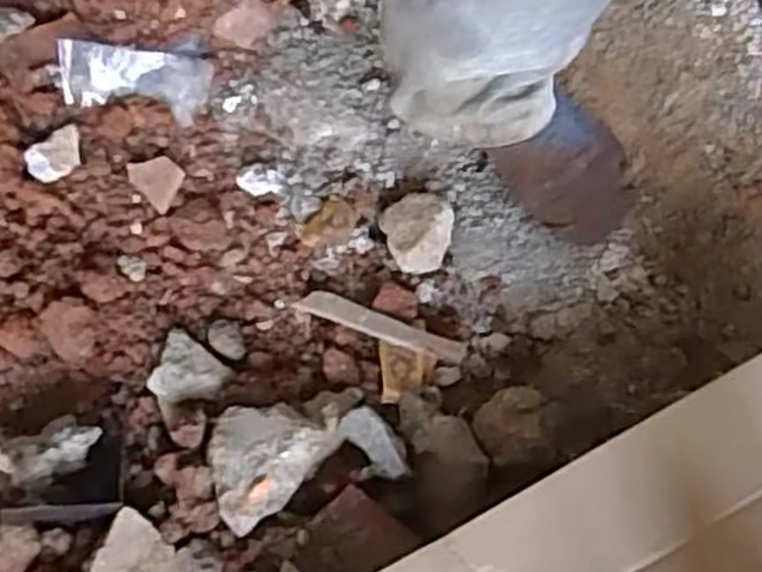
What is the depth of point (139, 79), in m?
0.78
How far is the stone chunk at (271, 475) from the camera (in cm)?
60.4
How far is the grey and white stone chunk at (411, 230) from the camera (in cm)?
71.7
